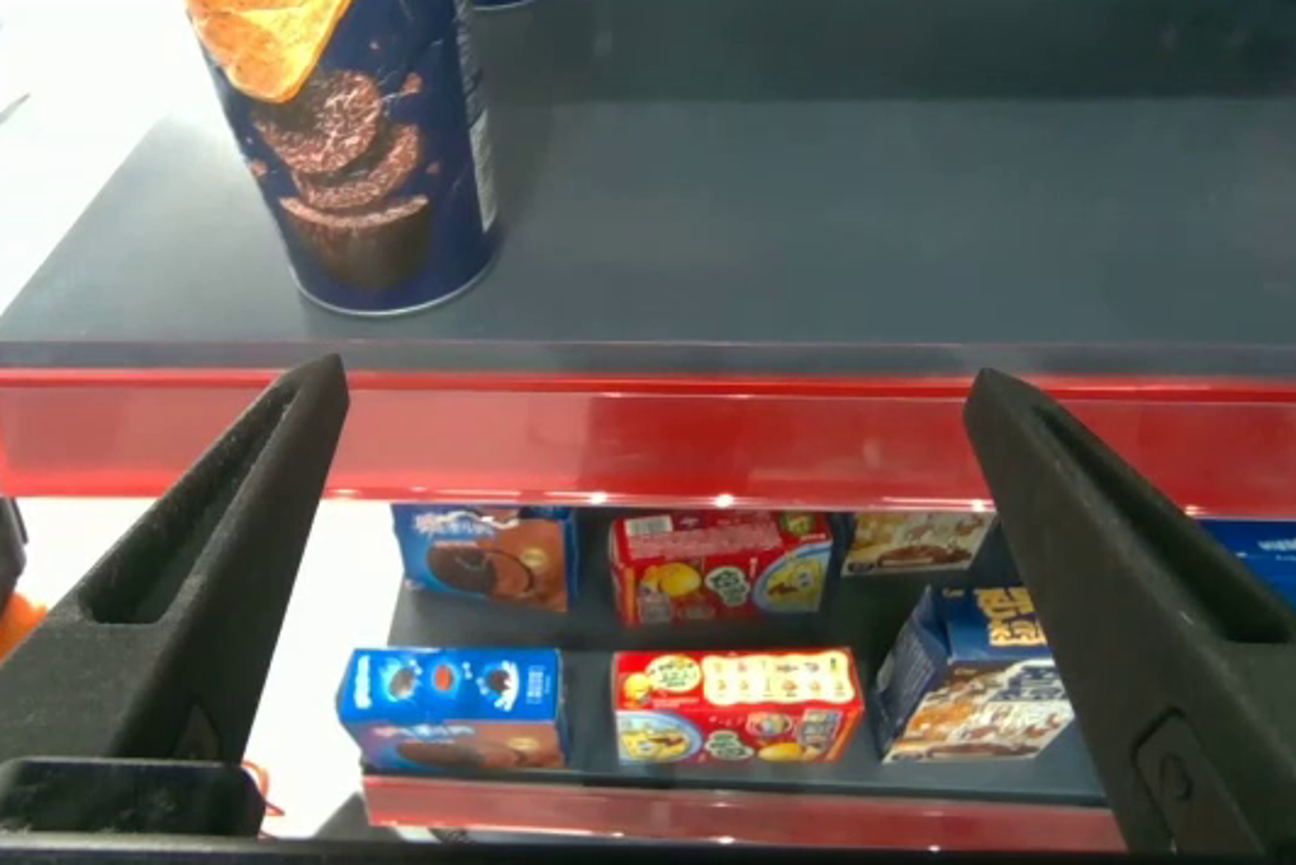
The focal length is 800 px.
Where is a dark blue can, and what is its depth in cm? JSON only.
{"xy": [361, 157], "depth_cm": 18.9}
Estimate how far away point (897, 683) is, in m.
0.488
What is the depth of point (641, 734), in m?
0.490
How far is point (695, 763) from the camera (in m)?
0.514
